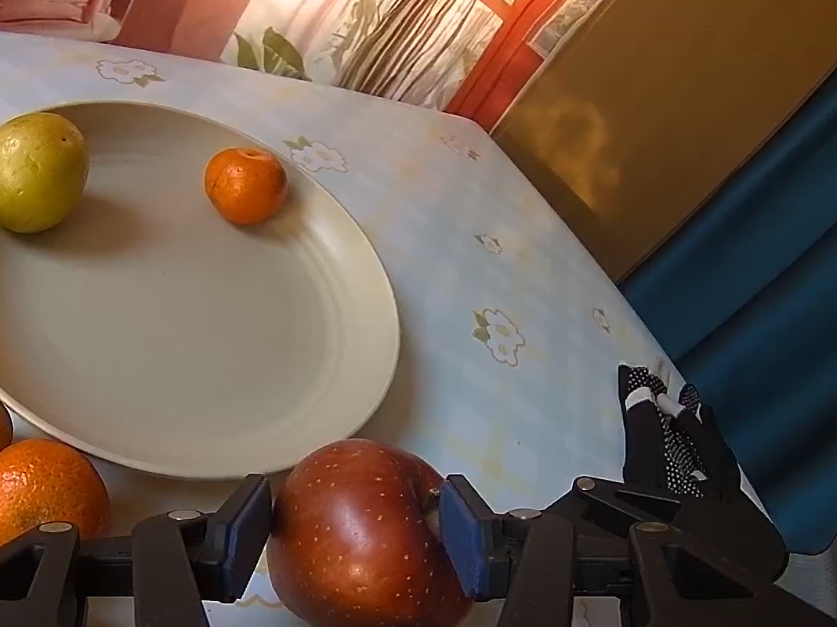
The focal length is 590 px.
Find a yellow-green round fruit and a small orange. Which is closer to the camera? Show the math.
Yellow-green round fruit: pixel (30, 171), depth ≈ 18.0 cm
Small orange: pixel (247, 184), depth ≈ 25.7 cm
Comparison: 18.0 < 25.7
Answer: yellow-green round fruit
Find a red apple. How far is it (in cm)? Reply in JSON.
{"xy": [364, 563], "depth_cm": 13.1}
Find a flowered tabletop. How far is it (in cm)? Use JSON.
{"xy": [520, 385], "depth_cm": 32.3}
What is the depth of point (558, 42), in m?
0.633
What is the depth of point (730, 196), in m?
0.689
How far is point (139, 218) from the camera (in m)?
0.244
